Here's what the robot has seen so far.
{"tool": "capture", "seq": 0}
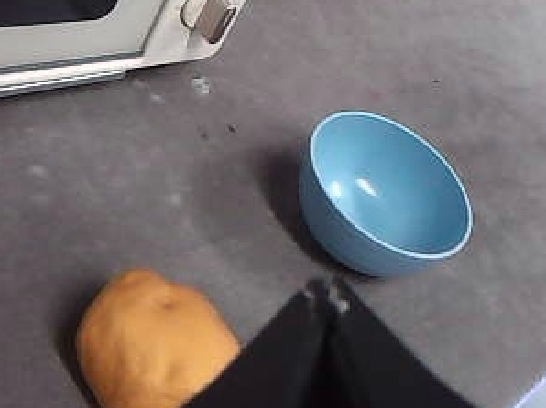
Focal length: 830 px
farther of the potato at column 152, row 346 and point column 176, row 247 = point column 176, row 247
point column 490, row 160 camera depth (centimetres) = 69.1
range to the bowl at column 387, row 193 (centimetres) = 57.0
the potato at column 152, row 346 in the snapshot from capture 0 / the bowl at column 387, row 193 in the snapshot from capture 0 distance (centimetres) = 23.5
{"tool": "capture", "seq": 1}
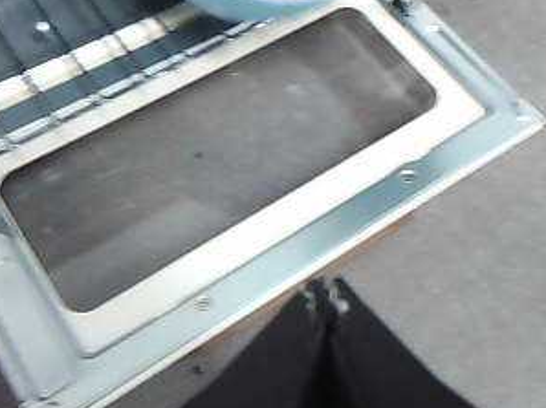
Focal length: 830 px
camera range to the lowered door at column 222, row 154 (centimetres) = 47.1
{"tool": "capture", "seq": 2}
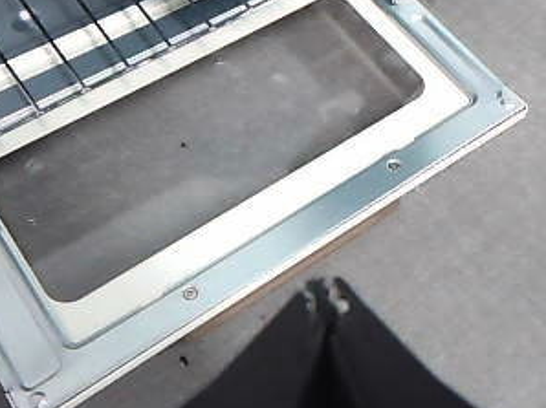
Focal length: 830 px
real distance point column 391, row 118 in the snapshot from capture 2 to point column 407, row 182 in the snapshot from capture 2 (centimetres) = 4.4
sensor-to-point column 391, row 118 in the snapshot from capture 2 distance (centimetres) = 44.1
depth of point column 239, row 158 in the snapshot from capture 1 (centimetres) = 47.0
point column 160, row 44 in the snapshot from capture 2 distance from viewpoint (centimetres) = 45.5
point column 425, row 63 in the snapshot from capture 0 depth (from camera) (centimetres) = 74.5
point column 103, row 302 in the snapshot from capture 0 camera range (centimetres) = 40.5
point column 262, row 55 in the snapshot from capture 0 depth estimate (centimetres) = 64.1
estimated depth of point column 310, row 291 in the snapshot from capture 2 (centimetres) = 12.3
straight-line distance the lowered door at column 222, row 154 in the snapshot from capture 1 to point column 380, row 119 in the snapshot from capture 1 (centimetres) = 9.5
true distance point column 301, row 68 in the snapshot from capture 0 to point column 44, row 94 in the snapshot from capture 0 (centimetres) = 21.5
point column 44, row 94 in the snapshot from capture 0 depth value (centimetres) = 51.6
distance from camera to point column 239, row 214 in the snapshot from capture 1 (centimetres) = 45.2
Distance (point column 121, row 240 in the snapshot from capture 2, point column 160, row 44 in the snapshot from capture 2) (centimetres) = 10.9
